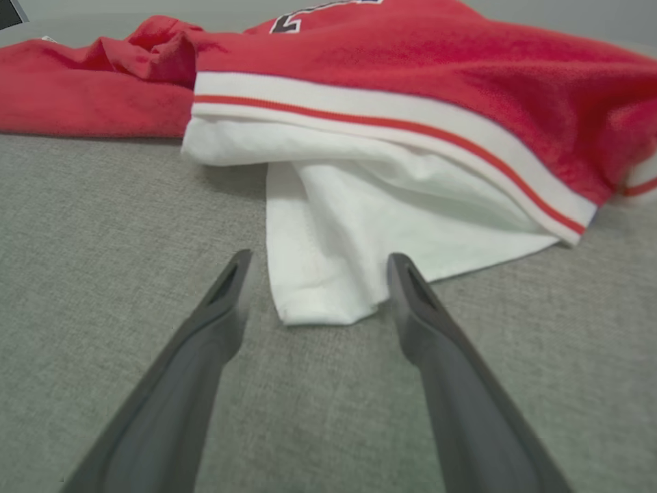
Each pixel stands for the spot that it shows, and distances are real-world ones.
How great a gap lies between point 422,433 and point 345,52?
12.4cm

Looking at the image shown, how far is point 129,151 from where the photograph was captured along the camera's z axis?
0.571 ft

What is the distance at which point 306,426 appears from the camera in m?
0.09

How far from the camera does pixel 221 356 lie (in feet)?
0.26

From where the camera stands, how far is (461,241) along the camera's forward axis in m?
0.12

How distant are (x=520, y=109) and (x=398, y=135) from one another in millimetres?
40

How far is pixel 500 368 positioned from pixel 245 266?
0.08 metres

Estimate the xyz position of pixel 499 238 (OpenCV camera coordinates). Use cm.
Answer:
(6.2, -0.3, 12.1)

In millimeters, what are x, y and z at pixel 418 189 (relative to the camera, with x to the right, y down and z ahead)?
(30, -19, 113)

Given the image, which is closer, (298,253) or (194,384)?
(194,384)

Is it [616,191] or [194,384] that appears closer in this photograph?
[194,384]

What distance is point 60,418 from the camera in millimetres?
97

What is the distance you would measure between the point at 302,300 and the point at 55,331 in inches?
3.48

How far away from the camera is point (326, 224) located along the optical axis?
0.12 metres

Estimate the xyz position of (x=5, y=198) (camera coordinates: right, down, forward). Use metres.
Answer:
(-0.165, -0.025, 0.162)

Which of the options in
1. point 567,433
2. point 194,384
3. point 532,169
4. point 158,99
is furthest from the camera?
point 158,99

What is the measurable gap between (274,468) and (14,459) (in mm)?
80

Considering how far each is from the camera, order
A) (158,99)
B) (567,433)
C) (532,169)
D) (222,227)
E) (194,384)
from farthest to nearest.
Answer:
(158,99) → (222,227) → (532,169) → (567,433) → (194,384)

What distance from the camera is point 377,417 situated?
0.300 feet

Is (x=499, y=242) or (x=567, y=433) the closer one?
(x=567, y=433)

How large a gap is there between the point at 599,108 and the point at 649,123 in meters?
0.01

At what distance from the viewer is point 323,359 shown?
0.334ft

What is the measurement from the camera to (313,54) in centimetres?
11.9
